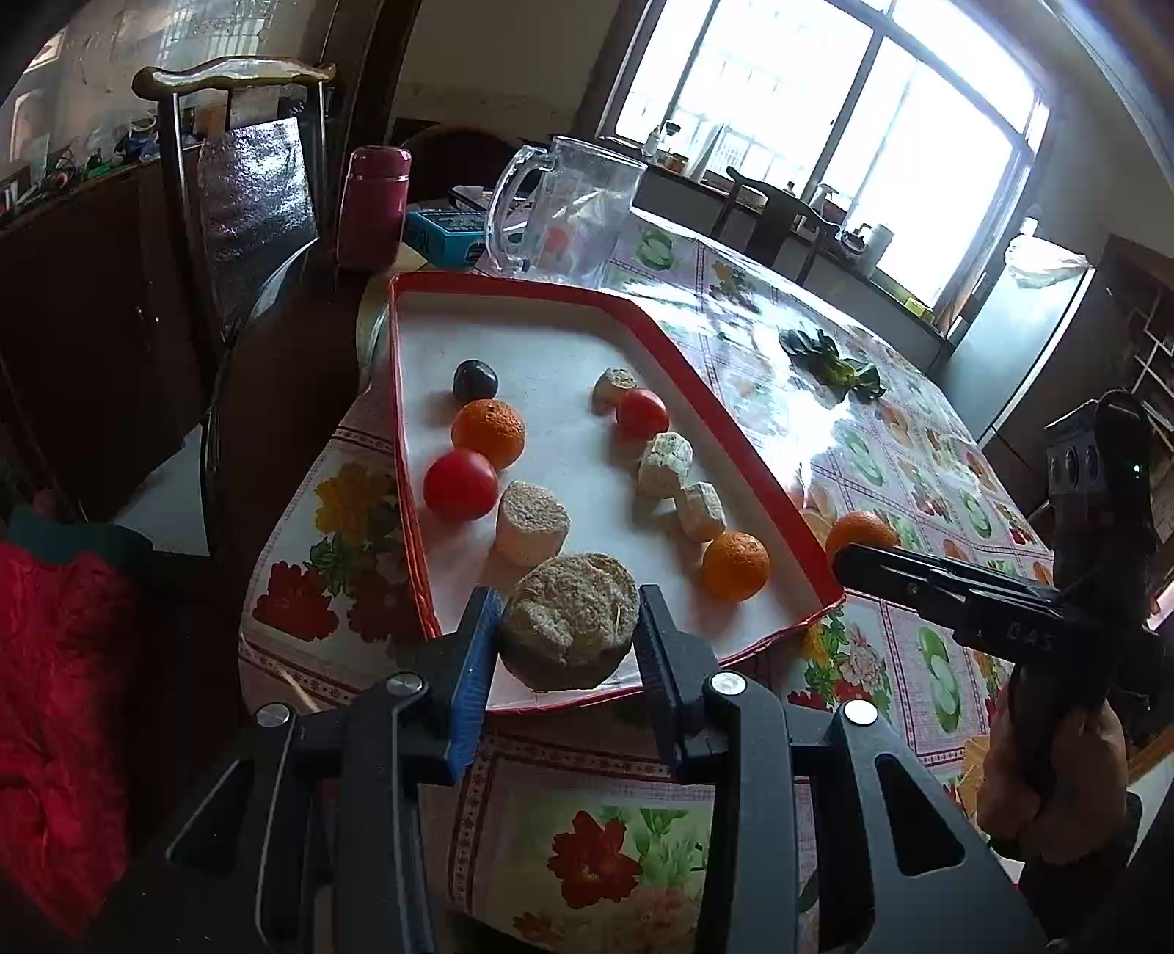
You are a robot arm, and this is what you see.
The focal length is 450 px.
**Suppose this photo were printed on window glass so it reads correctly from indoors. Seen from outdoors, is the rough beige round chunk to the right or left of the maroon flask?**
Left

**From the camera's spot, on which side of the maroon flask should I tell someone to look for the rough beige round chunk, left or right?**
Right

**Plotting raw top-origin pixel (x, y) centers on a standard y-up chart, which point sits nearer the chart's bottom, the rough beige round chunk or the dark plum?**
The dark plum

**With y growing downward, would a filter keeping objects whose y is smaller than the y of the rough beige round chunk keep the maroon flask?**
Yes

